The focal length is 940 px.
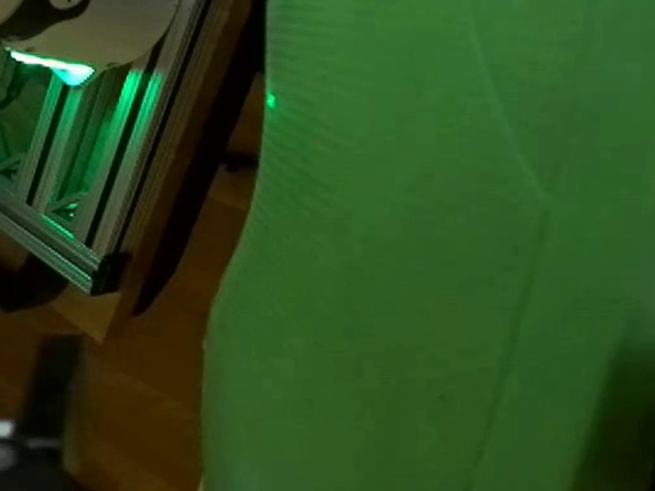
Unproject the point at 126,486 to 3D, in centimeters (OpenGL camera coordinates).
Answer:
(-41.1, -49.6, -187.6)

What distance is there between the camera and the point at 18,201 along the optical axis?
807 mm

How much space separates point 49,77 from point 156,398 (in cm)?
113.3

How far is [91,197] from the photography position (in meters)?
0.770

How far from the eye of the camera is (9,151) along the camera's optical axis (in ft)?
2.652

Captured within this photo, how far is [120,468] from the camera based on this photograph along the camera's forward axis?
1879 mm

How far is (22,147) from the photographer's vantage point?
79.9 centimetres

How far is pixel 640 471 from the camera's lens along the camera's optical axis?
151 mm

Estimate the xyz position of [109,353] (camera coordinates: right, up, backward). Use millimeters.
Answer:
(-442, -220, -1862)

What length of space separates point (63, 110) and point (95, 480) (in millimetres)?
1318

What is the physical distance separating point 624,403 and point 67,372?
82 mm

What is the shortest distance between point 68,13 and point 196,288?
1144 mm

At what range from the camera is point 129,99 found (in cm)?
74.2

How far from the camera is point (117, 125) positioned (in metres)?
0.751

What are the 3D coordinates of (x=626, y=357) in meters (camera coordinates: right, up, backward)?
(0.042, -0.016, -0.145)

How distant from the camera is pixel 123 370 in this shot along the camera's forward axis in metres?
1.848
